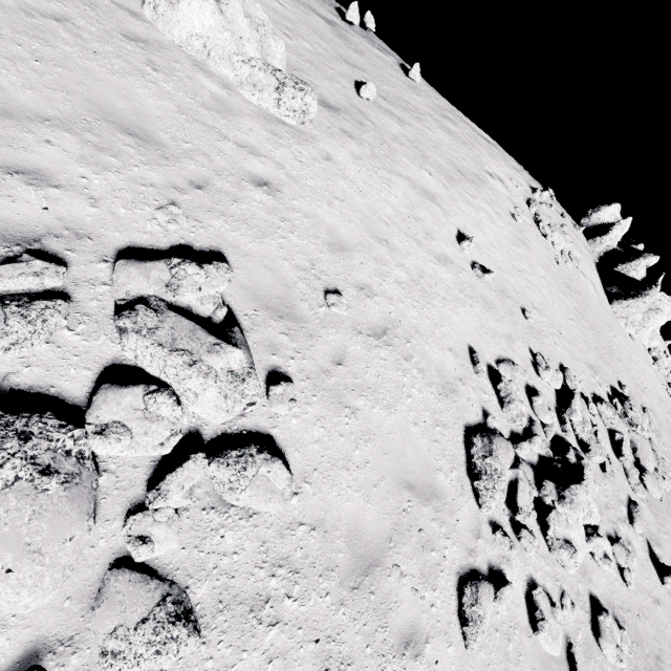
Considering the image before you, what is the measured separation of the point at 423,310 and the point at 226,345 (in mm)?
5571

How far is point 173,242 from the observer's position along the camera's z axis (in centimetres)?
536

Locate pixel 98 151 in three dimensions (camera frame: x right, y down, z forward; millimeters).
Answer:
(-3796, -2941, 5363)

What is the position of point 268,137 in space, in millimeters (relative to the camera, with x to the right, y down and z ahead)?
(-1639, -4864, 8258)

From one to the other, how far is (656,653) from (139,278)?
13.9 m

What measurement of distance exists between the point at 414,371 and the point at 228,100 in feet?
25.6

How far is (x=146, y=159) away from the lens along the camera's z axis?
5.82m

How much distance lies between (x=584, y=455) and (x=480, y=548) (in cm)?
639

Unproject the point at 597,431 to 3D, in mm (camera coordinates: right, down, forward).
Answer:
(8747, 3208, 11219)

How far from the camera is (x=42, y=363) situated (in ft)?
12.2

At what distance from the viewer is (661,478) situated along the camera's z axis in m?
12.7

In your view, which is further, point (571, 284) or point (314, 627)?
point (571, 284)

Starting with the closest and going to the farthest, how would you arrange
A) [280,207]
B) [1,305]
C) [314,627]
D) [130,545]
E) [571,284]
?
[130,545]
[1,305]
[314,627]
[280,207]
[571,284]

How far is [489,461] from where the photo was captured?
7.04m

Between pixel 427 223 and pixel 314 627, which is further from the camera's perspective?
pixel 427 223

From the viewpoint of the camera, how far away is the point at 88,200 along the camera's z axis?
489 cm

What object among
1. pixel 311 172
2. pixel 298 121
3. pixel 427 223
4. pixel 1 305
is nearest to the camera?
pixel 1 305

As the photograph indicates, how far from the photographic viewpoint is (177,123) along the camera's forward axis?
670cm

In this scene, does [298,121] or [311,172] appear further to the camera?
[298,121]

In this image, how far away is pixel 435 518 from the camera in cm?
587

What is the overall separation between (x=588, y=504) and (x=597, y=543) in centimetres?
82

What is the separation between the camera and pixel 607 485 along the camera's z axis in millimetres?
10352

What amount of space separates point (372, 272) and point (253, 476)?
5.45 m
